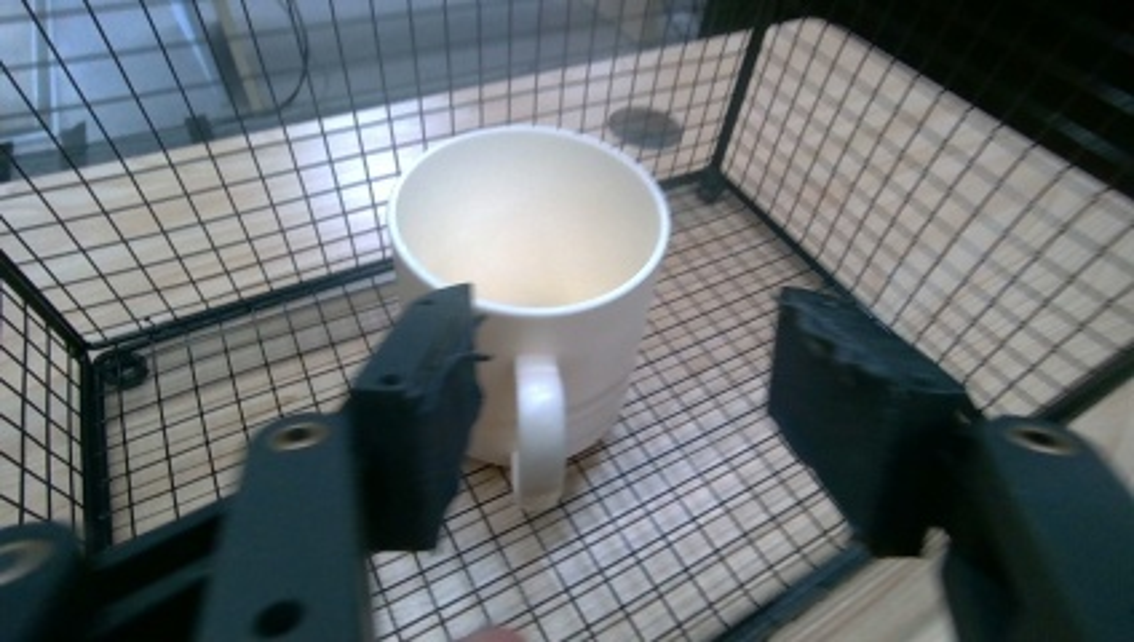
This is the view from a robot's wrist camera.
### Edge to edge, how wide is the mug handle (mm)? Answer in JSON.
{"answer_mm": 11}

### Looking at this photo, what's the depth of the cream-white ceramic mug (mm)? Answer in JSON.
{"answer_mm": 208}

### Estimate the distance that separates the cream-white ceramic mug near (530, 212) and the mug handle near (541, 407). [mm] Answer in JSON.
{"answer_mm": 90}

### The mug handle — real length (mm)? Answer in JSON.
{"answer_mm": 44}

